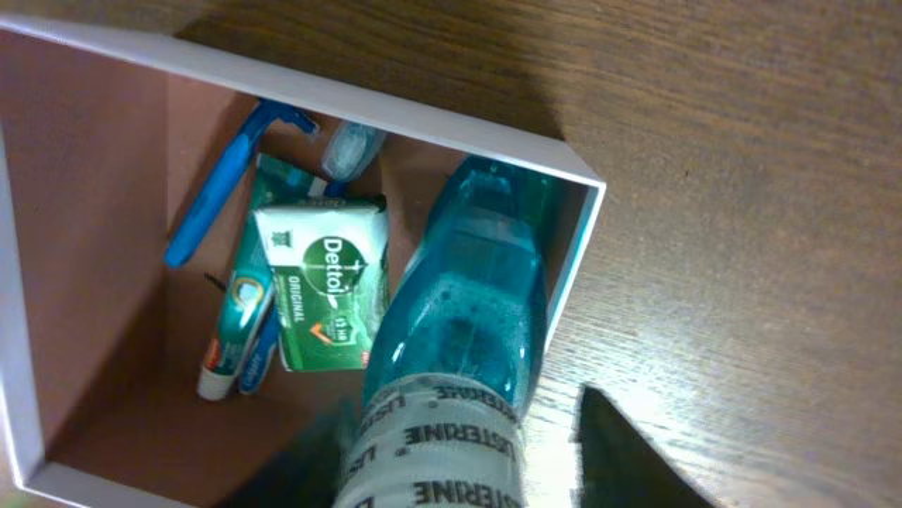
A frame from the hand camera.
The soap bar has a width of 5.0 cm.
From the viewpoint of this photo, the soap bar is 19.5 cm away.
